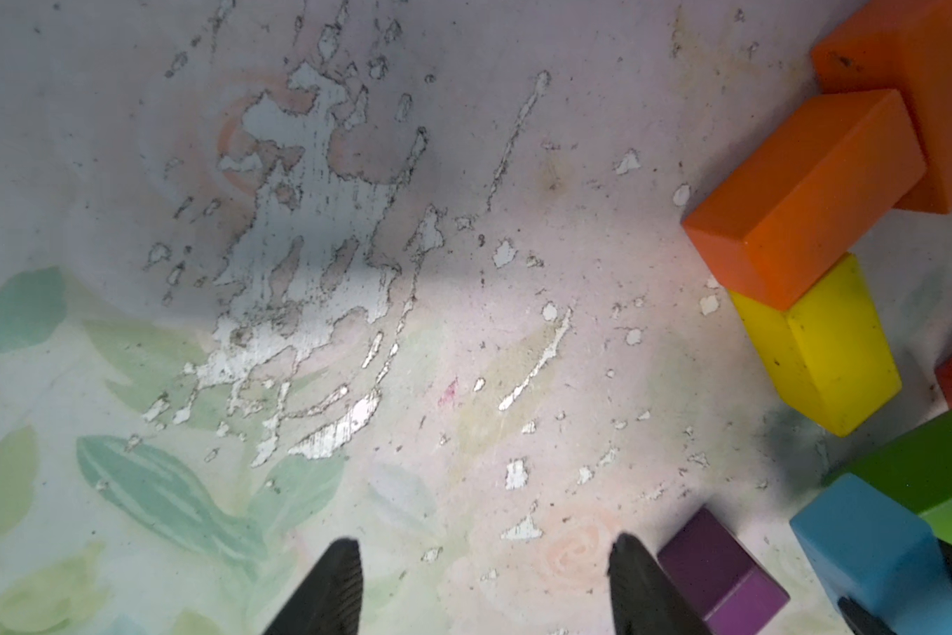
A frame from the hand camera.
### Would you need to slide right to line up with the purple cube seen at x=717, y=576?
Yes.

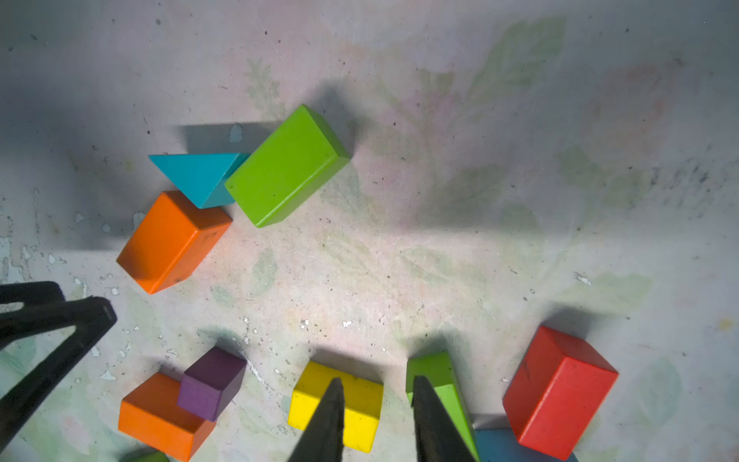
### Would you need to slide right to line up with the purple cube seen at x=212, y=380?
No.

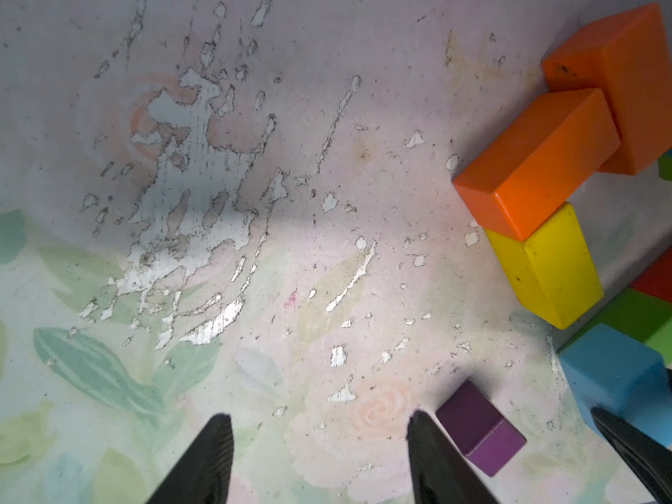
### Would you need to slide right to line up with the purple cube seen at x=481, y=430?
Yes.

